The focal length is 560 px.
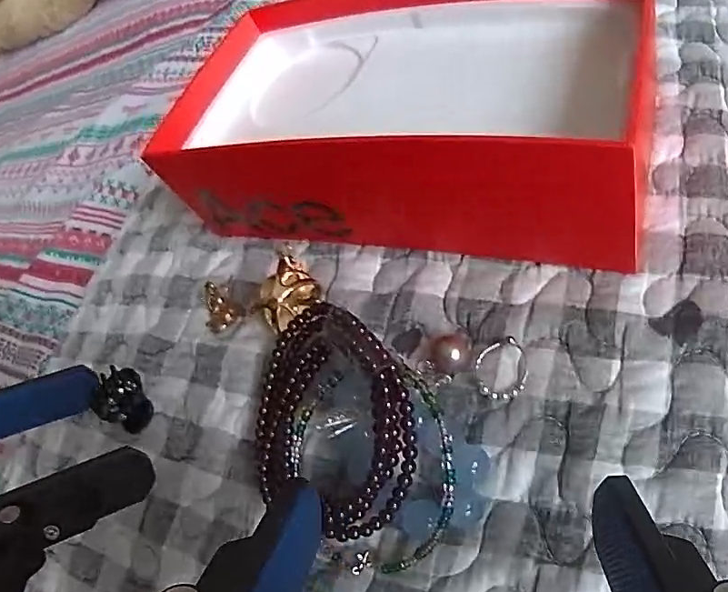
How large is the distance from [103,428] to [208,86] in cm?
15.2

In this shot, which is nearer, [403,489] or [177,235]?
[403,489]

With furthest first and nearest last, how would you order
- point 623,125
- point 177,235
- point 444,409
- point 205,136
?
1. point 177,235
2. point 205,136
3. point 444,409
4. point 623,125

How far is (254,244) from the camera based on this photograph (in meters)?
0.24

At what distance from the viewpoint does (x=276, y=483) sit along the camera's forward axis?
0.551 feet

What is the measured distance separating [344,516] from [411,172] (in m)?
0.10

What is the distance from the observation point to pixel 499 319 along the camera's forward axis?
6.72 inches

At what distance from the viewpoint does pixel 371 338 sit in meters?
0.16

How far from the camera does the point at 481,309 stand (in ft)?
0.58

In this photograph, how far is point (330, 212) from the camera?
19.6 cm

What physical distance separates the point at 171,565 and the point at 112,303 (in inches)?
5.45

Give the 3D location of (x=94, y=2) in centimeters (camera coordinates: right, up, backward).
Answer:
(-44.2, 46.2, -71.8)

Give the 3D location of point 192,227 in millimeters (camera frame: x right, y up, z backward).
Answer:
(-84, 34, -263)

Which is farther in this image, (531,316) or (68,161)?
(68,161)

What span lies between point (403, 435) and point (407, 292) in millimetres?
60

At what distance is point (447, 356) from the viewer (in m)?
0.17

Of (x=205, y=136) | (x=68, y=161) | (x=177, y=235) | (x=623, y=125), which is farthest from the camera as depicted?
(x=68, y=161)

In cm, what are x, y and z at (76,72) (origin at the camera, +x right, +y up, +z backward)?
(-41.7, 31.8, -67.3)

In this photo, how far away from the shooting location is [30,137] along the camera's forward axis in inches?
24.79

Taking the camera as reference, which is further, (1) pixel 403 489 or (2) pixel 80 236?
(2) pixel 80 236

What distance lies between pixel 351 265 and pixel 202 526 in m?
0.11

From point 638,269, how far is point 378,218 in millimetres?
87

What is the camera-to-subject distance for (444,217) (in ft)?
0.57
